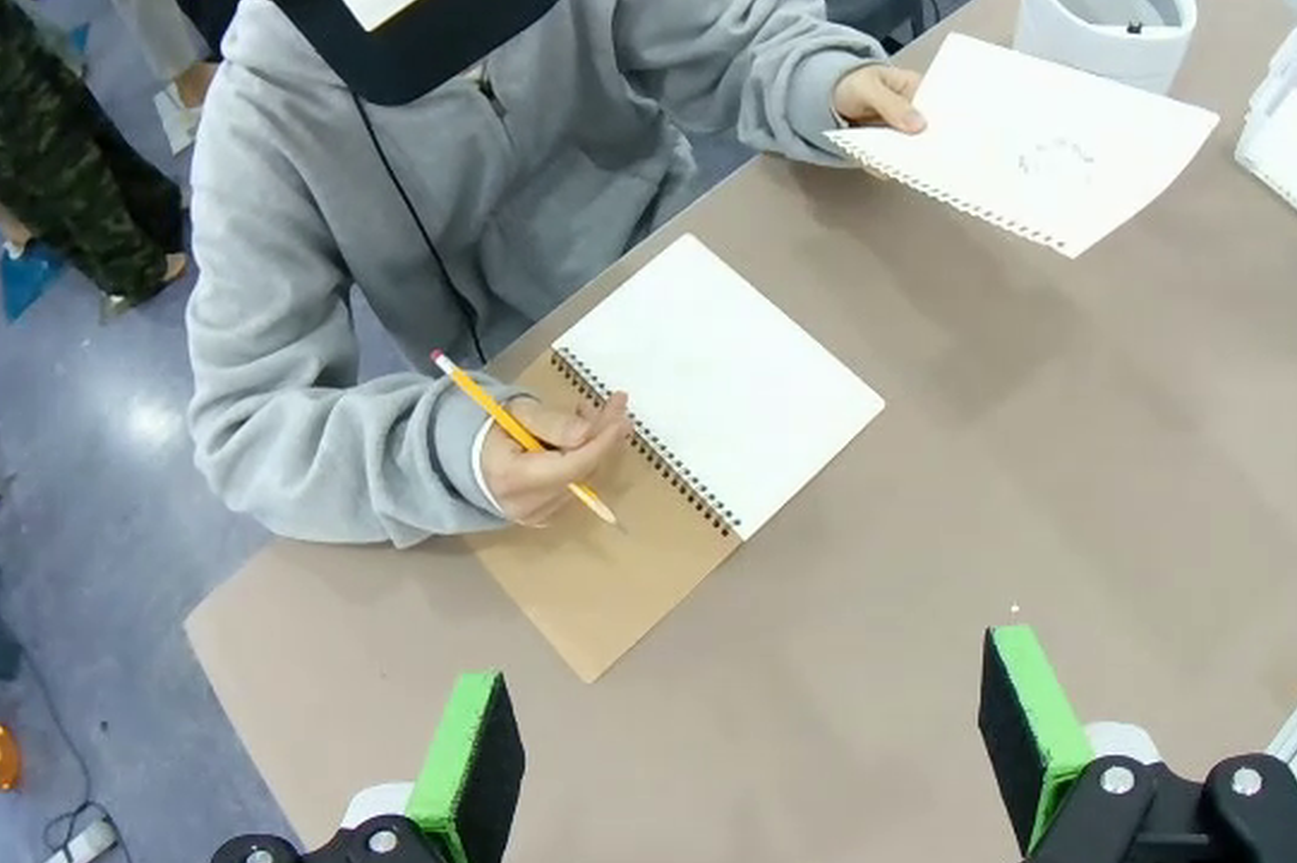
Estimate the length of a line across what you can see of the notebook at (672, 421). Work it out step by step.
Real span ≈ 27.9 cm
Opposite edges: (499, 581), (787, 317)
Span in pixels = √((787 - 499)² + (581 - 317)²) = 391 px
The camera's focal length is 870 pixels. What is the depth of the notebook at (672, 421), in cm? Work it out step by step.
Distance from the camera = focal length · real span / span in pixels = 870 · 27.9 / 391 = 62.1 cm
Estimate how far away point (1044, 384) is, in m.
0.582
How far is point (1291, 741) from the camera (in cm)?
56.3
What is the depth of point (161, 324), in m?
1.824
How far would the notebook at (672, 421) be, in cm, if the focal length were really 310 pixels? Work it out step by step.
Distance from the camera = focal length · real span / span in pixels = 310 · 27.9 / 391 = 22.1 cm
